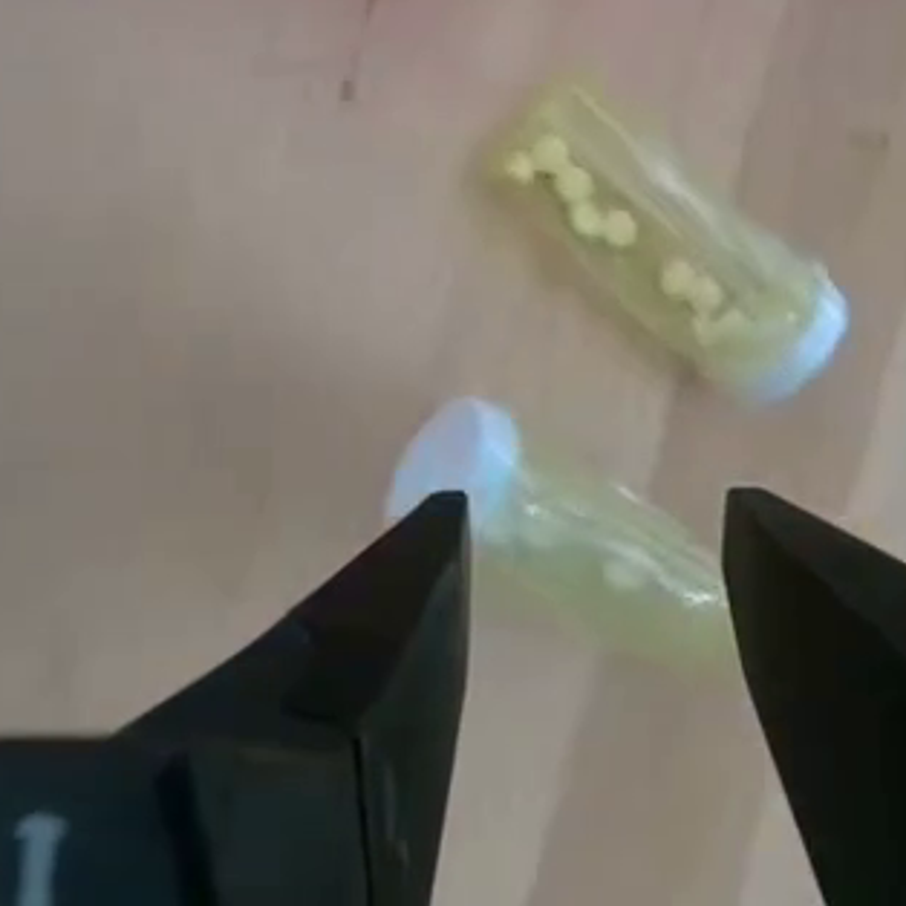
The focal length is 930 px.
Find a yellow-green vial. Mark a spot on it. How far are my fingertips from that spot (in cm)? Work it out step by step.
Where the fingertips would meet: at (597, 547), depth ≈ 10.9 cm
Yellow-green vial: at (719, 289), depth ≈ 15.6 cm
Ahead = object depth - fingertip depth = 15.6 - 10.9 = 4.7 cm
Right of the fingertips ≈ 2.5 cm
Down from the fingertips ≈ -3.5 cm
Distance = √(ahead² + right² + down²) = √(4.7² + 2.5² + (-3.5)²) = 6.4 cm
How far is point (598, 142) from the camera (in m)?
0.156
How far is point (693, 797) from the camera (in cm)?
18.0
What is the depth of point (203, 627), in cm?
14.3
